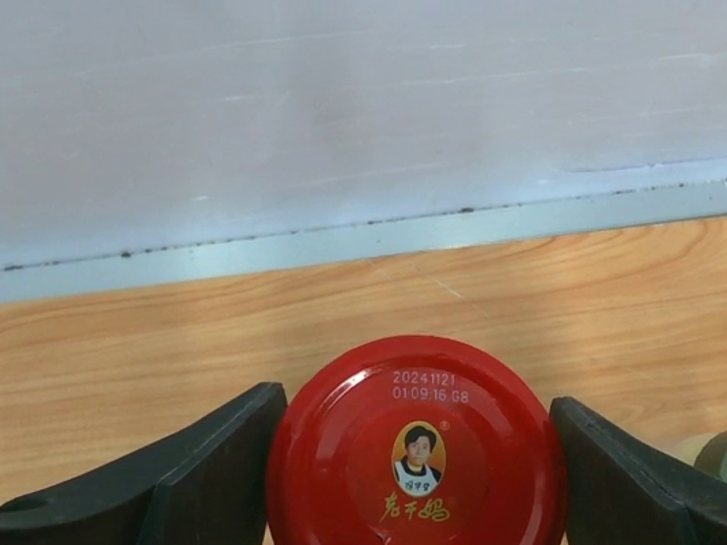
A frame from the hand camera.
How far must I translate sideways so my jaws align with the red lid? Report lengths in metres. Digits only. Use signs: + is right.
+0.001
